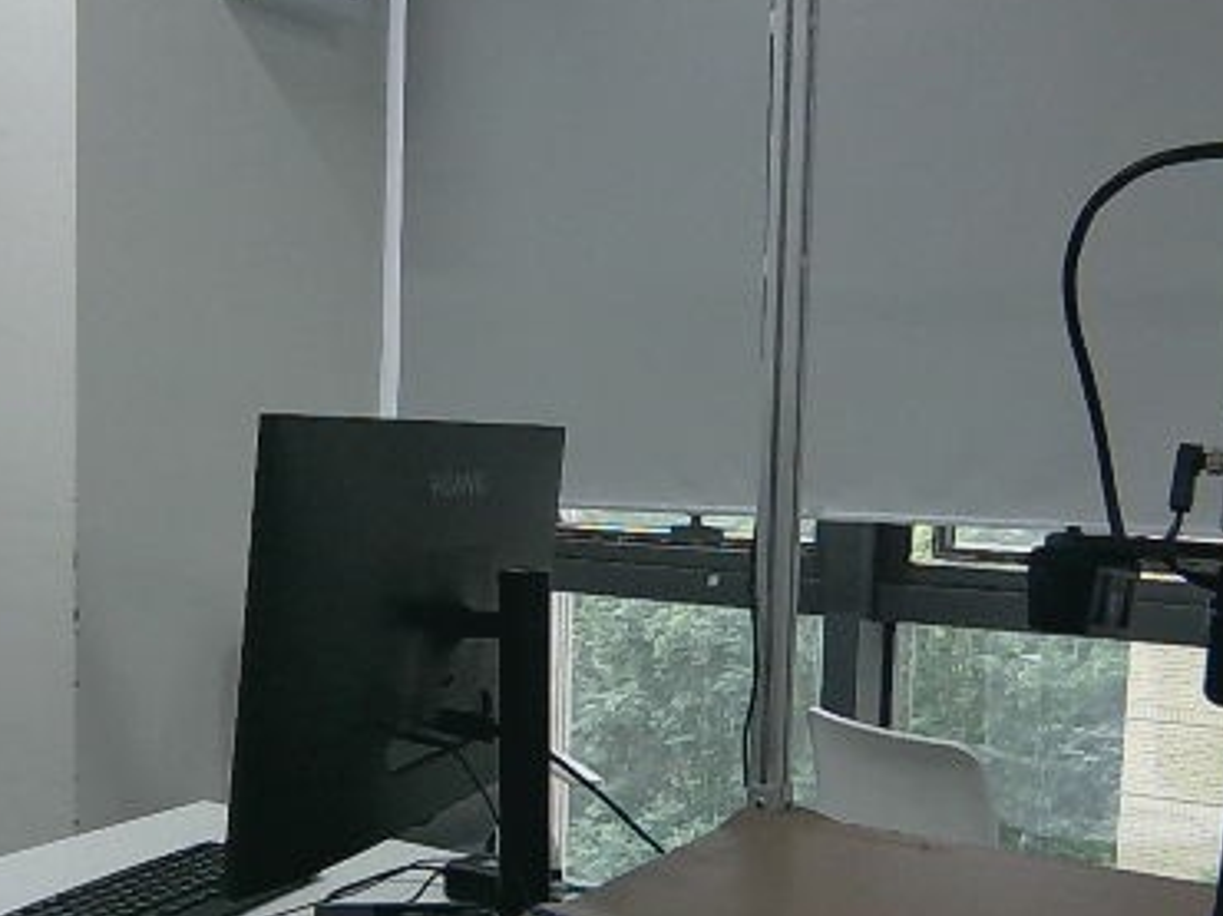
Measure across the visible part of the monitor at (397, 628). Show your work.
Physical size ≈ 31.4 cm
Opposite edges: (388, 835), (407, 422)
Size in the image = √((407 - 388)² + (835 - 422)²) = 413 px
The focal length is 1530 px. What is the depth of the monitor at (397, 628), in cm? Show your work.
Distance = focal length × physical size / size in the image = 1530 × 31.4 / 413 = 116.3 cm
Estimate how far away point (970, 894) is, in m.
1.158
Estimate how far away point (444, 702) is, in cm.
124.1
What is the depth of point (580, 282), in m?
2.811
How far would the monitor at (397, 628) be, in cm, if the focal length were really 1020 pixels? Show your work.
Distance = focal length × physical size / size in the image = 1020 × 31.4 / 413 = 77.5 cm
